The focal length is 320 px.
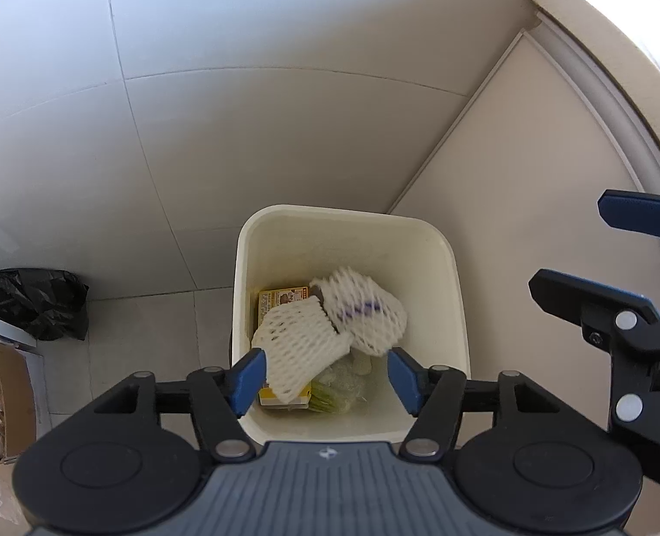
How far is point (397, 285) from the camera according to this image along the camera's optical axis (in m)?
0.39

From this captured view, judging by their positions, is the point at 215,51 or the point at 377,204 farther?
the point at 377,204

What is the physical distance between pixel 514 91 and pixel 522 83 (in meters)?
0.01

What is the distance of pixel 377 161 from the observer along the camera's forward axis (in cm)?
38.5

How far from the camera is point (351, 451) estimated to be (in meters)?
0.06

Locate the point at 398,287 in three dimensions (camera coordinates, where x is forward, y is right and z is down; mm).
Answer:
(385, 82, 23)

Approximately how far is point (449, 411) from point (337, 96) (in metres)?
0.29

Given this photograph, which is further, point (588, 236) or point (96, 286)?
point (96, 286)

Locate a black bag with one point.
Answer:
(35,301)

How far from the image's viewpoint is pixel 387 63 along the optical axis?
24.8 centimetres

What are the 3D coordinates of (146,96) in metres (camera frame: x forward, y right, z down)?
(0.221, -0.160, -0.153)

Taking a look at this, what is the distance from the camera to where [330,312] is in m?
0.37

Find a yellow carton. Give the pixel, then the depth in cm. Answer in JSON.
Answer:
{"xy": [282, 297], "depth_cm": 40.4}

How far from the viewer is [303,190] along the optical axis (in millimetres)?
416

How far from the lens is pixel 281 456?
5.6 centimetres

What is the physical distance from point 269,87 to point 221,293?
0.52 metres

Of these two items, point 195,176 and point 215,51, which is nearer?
point 215,51

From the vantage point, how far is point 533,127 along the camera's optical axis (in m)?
0.22

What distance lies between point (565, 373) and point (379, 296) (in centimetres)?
21.6
